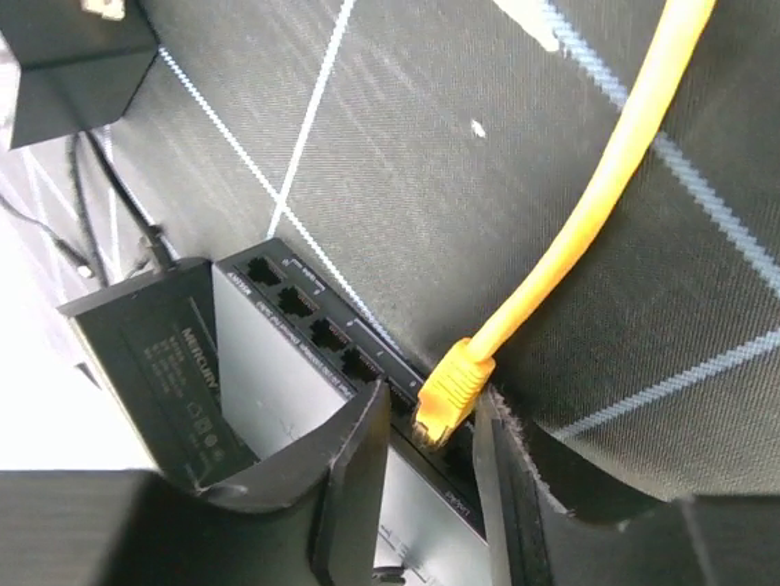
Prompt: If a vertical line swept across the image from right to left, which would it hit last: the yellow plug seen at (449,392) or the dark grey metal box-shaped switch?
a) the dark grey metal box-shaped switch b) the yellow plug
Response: a)

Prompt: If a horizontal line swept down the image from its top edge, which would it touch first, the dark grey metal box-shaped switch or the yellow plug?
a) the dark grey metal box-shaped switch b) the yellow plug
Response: a)

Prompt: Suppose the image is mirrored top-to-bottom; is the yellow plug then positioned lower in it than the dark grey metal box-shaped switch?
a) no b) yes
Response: a)

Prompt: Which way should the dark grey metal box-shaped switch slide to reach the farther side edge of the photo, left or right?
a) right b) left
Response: a)

